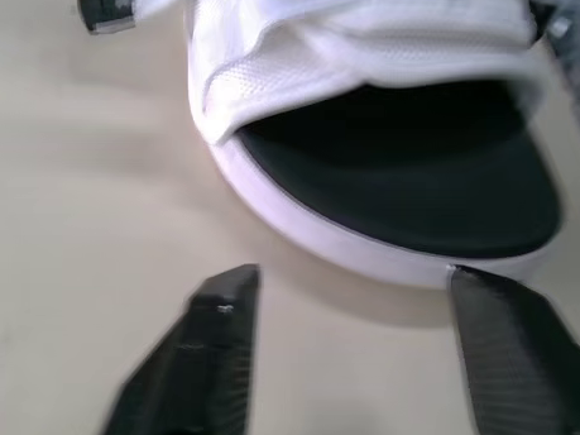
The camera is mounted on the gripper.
depth at the spot at 278,67 - 14 centimetres
the spot at 138,12 depth from viewpoint - 16 centimetres
the spot at 281,180 distance to camera - 14 centimetres
